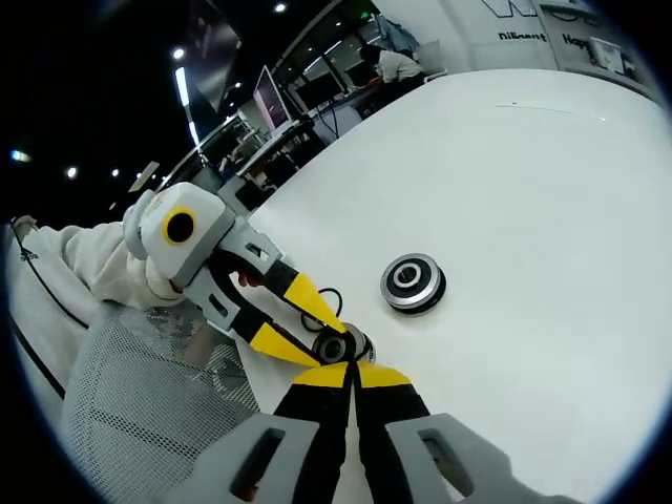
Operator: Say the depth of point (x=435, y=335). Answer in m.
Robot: Approximately 0.124 metres.
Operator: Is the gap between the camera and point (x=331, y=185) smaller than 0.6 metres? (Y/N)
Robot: Y
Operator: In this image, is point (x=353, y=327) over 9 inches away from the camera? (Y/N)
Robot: N
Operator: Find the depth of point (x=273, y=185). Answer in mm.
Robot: Roughly 3630 millimetres.
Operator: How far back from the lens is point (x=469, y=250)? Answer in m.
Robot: I'd say 0.147 metres.
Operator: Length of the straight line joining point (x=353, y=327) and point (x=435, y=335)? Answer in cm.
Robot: Around 5.3 centimetres, point to point.
